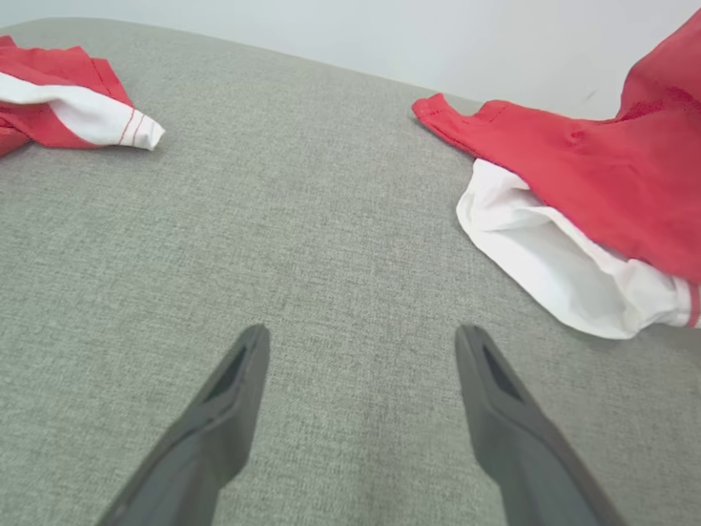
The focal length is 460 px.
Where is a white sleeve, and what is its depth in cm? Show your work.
Pixel: (557, 267)
Edges: (459, 199), (658, 323)
Apparent span = sqrt((658 - 459)^2 + (323 - 199)^2) = 234 px
Physical span ≈ 11.3 cm
Distance = focal length * physical span / apparent span = 460 * 11.3 / 234 = 22.2 cm
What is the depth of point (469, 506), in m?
0.157
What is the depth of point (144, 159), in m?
0.235
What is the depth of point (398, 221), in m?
0.238
